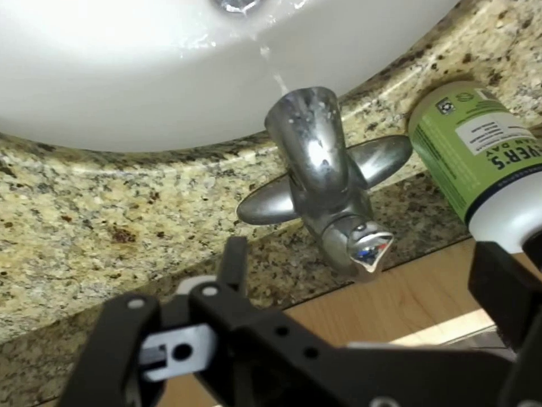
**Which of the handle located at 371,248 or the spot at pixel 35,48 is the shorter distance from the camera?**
The handle located at 371,248

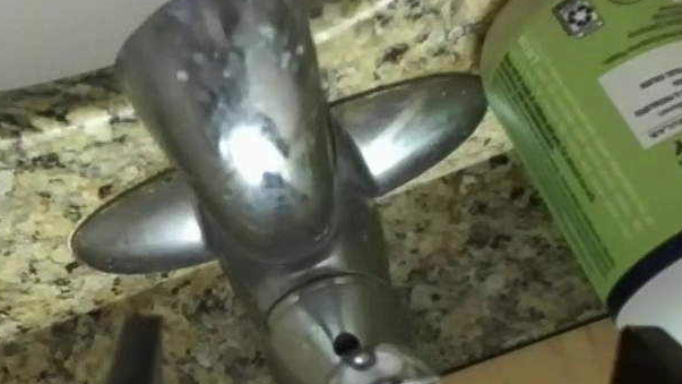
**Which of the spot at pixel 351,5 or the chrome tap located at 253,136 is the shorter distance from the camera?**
The chrome tap located at 253,136

